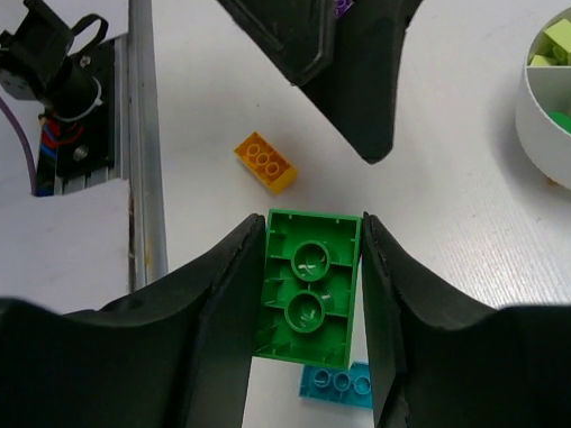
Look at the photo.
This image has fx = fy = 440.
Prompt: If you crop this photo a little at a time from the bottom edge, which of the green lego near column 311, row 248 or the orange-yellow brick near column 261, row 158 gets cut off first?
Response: The green lego

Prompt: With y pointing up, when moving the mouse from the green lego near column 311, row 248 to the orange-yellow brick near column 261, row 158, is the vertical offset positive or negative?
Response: Positive

